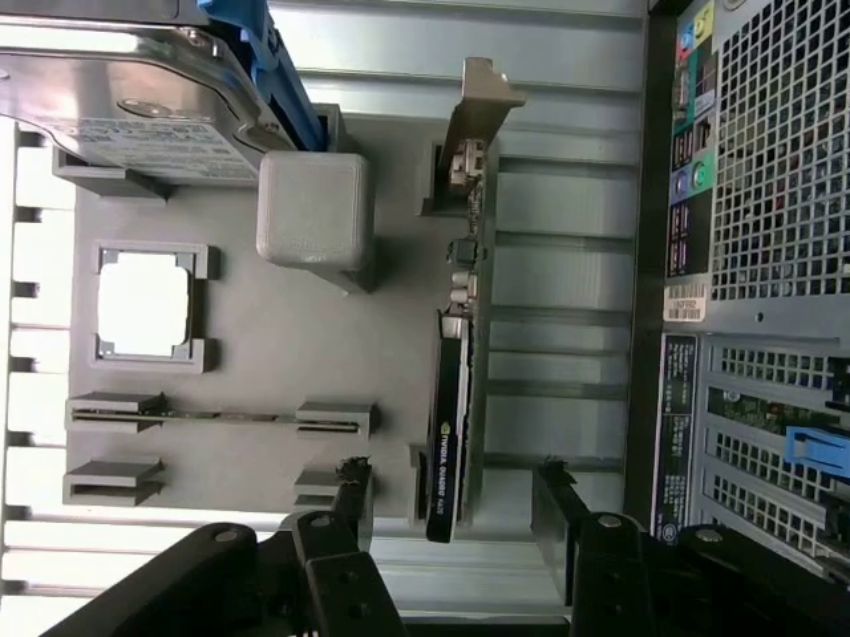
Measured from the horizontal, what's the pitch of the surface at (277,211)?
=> 5 degrees
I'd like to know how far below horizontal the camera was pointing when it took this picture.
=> 89 degrees
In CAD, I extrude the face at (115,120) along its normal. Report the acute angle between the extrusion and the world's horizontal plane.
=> 1 degree
